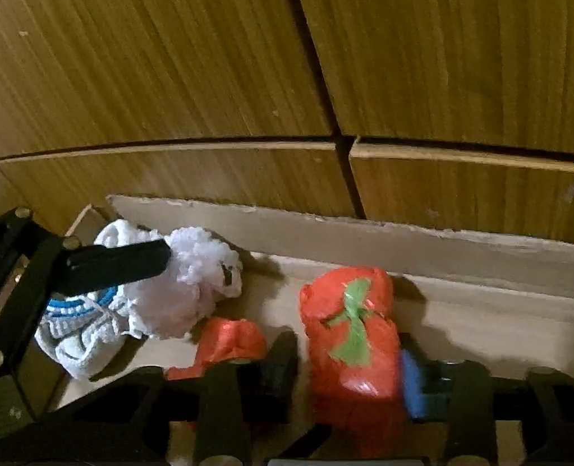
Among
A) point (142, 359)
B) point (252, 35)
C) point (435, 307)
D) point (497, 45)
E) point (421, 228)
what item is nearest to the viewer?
point (497, 45)

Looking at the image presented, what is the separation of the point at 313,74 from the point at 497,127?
0.053 metres

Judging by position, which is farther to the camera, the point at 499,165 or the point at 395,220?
the point at 395,220

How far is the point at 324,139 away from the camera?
13.7 cm

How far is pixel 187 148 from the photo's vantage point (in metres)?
0.167

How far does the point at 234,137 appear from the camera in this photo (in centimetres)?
15.4

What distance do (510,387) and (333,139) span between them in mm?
92

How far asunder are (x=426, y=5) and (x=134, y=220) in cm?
20.4

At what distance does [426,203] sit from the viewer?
13.8 centimetres

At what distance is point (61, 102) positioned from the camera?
0.175 meters

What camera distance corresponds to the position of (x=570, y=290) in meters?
0.139

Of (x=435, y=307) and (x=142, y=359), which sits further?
(x=142, y=359)

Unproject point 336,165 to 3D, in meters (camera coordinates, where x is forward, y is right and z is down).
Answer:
(0.141, 0.017, -0.023)

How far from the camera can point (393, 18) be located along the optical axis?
0.088 m

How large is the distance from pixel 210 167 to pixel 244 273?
78 millimetres

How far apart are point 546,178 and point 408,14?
0.202 feet

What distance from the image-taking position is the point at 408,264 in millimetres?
172

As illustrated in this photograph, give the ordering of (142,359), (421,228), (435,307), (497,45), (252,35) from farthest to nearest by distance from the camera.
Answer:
(142,359)
(435,307)
(421,228)
(252,35)
(497,45)

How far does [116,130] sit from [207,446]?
0.504 ft

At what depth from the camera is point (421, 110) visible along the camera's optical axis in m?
0.107

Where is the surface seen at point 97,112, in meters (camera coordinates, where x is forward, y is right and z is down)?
(0.171, -0.086, -0.054)

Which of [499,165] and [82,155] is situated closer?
[499,165]

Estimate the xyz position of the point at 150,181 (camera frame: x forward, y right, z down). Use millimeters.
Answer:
(203, -69, -26)
